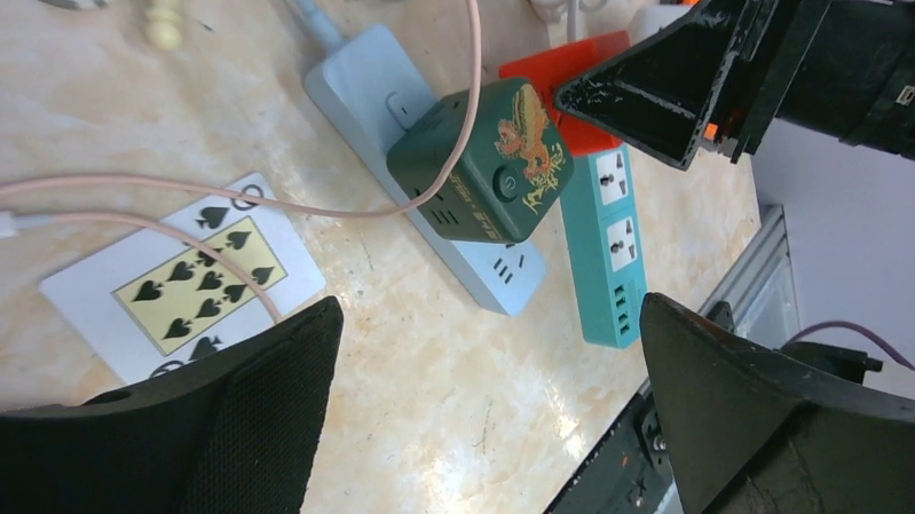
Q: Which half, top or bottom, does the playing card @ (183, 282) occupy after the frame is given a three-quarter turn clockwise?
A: bottom
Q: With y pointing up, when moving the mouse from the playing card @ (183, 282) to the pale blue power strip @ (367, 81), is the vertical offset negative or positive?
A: positive
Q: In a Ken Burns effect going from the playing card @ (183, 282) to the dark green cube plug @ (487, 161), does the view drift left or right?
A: right
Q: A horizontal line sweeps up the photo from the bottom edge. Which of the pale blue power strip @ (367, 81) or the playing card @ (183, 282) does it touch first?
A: the playing card
